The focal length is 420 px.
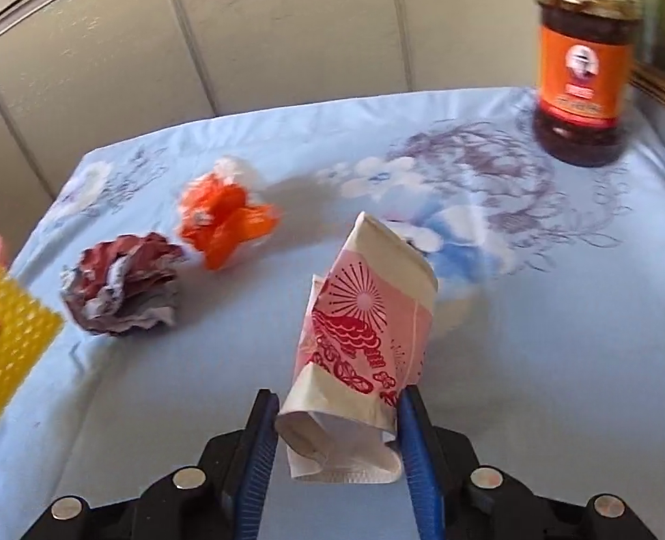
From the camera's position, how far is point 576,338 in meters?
0.16

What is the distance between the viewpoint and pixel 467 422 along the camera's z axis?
0.15 metres

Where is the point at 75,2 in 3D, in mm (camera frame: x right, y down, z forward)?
(-449, -476, 523)

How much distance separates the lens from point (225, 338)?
0.20 m

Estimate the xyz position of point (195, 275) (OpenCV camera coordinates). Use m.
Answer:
(-0.080, 0.003, 0.239)

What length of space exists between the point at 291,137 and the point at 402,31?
0.59m

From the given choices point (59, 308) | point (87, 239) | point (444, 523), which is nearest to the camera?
point (444, 523)

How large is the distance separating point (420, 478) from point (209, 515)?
0.04 m

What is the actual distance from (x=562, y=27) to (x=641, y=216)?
0.12m

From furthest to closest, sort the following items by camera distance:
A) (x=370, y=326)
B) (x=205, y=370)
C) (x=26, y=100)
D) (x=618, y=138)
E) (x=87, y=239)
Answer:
(x=26, y=100) → (x=87, y=239) → (x=618, y=138) → (x=205, y=370) → (x=370, y=326)

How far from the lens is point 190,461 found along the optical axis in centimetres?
15.9

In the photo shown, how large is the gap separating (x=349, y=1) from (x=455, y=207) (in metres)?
0.65

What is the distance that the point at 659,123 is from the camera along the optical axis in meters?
0.24

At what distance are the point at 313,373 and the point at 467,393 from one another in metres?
0.08

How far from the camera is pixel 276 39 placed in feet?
2.28

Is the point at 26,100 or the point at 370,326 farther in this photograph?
the point at 26,100

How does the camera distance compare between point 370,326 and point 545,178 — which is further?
point 545,178

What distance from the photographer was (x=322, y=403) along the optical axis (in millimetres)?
107

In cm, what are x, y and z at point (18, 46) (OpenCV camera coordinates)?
(-57.3, -42.0, 52.8)

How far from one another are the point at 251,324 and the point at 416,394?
114 mm

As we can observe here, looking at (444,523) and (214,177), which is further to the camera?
(214,177)

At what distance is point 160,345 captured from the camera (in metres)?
0.21

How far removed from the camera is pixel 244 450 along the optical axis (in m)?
0.09
